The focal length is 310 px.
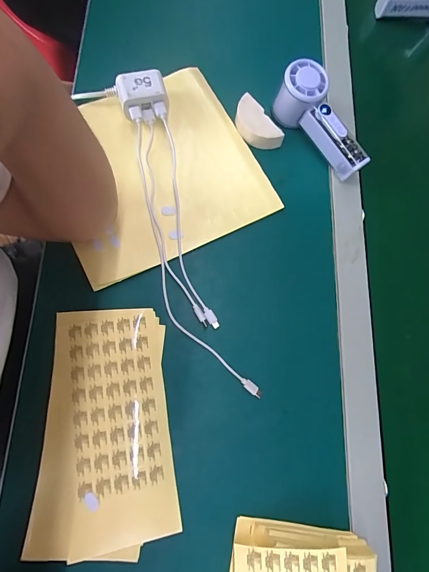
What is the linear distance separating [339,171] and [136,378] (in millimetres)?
360

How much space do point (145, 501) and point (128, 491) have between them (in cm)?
1.9

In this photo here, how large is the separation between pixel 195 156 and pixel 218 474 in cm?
37.7

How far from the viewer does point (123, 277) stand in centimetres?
34.1

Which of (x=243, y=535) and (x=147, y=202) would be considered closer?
(x=243, y=535)

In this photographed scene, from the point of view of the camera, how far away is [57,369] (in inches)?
12.49

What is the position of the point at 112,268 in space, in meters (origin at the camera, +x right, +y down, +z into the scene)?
(-0.112, -0.019, 0.338)

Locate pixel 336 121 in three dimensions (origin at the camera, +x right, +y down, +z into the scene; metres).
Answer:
(0.151, -0.203, 0.377)

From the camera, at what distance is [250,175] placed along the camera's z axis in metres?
0.398

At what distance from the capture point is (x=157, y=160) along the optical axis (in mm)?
392

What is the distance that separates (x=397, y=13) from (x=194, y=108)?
0.384m

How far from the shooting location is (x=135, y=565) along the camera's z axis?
289mm

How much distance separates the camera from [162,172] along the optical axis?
0.389 meters

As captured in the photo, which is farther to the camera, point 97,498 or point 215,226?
point 215,226

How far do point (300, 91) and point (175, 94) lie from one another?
6.49 inches

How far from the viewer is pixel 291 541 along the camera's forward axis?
0.957ft

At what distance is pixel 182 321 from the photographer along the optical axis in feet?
1.143

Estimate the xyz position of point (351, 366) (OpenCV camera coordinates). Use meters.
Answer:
(0.174, 0.102, 0.390)

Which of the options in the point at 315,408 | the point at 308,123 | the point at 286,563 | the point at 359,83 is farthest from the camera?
the point at 359,83

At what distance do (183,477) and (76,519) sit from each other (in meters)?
0.104

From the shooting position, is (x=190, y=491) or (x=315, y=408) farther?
(x=315, y=408)

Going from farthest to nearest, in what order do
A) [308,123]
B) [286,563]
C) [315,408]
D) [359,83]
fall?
[359,83] → [308,123] → [315,408] → [286,563]

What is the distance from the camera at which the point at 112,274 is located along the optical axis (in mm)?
336
